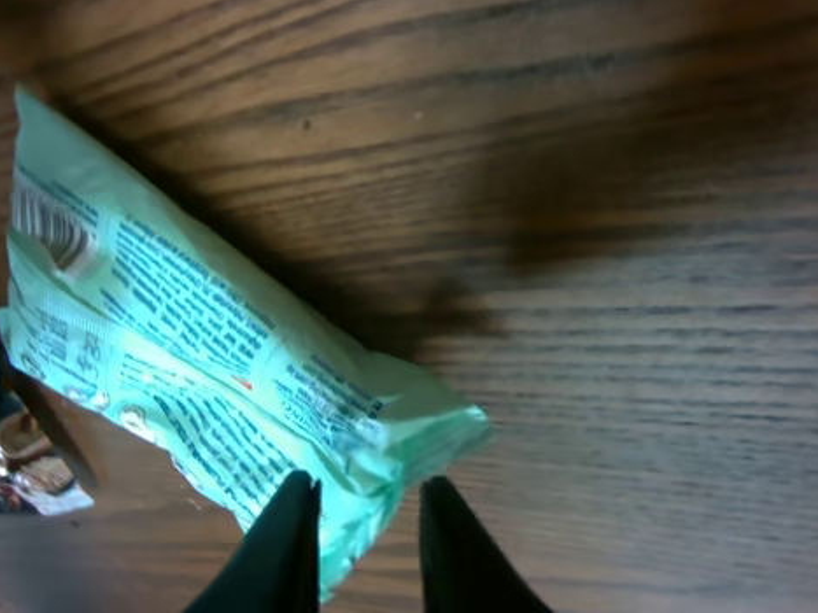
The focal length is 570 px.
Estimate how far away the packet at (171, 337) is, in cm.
13.1
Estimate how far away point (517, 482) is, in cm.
13.9
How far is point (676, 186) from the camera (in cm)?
9.3
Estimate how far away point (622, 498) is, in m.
0.129
